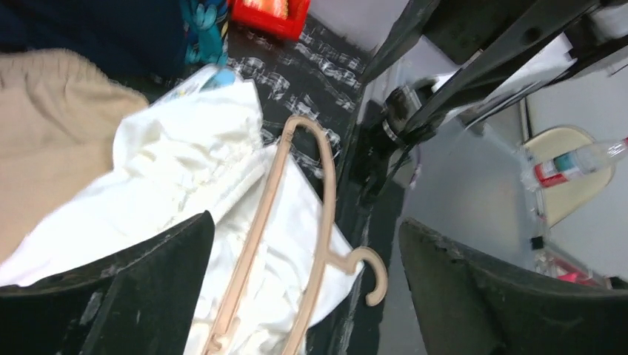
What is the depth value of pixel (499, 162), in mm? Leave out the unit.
803
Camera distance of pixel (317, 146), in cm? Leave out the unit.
52.3
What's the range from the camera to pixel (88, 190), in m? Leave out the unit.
0.277
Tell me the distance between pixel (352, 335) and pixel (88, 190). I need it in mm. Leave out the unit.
348
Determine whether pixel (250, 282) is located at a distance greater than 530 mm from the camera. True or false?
False.
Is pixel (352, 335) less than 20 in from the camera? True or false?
True.
